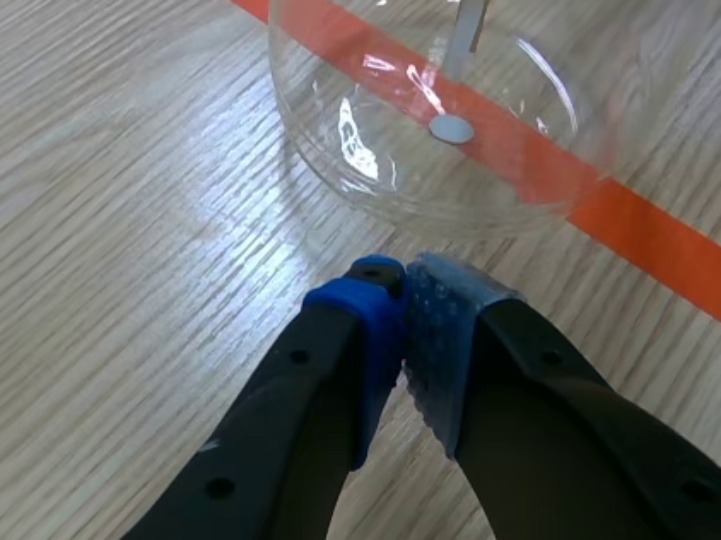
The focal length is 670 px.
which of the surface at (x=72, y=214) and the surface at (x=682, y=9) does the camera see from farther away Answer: Ranking the surface at (x=72, y=214) and the surface at (x=682, y=9) by depth, the farther comes out as the surface at (x=682, y=9).
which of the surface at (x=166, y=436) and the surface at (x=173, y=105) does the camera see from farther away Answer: Ranking the surface at (x=166, y=436) and the surface at (x=173, y=105) by depth, the farther comes out as the surface at (x=173, y=105).
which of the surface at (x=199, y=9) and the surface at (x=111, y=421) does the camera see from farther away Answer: Ranking the surface at (x=199, y=9) and the surface at (x=111, y=421) by depth, the farther comes out as the surface at (x=199, y=9).
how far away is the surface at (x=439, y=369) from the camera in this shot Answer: From the viewpoint of this photo, the surface at (x=439, y=369) is 13.7 cm away.
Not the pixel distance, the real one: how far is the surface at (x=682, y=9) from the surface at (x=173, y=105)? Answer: The segment joining the surface at (x=682, y=9) and the surface at (x=173, y=105) has a length of 16.3 cm.
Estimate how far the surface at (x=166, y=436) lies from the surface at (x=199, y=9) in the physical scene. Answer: The estimated distance from the surface at (x=166, y=436) to the surface at (x=199, y=9) is 12.8 cm.
